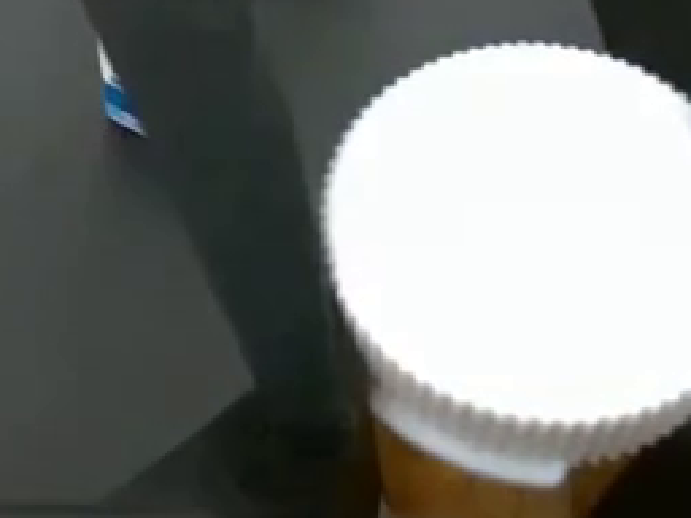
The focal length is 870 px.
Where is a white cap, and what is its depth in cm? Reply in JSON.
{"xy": [549, 263], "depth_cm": 5.1}
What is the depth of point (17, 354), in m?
0.267
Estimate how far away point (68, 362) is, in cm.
26.7
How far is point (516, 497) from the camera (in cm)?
6.4
